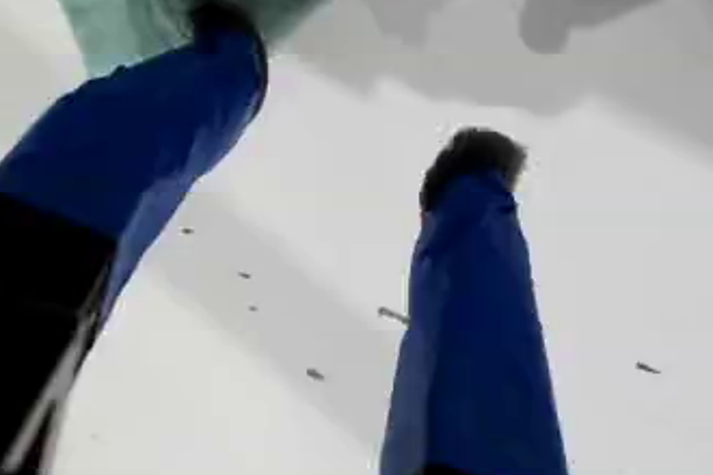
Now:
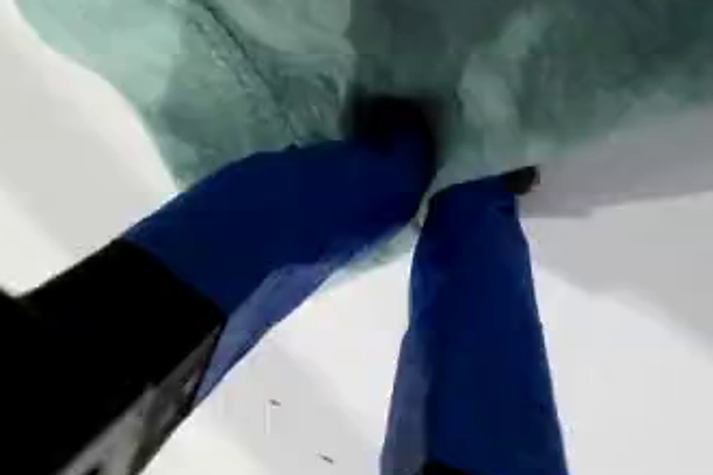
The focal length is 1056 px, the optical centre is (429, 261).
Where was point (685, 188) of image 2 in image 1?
out of view
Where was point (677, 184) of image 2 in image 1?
out of view
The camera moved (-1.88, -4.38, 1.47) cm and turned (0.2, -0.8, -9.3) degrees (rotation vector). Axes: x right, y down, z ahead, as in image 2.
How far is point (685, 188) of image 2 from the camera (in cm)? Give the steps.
Match in image 1: out of view, so can't triangulate
Estimated depth ~ 13.7 cm
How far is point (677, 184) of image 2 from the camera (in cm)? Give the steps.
Match in image 1: out of view, so can't triangulate
Estimated depth ~ 13.8 cm
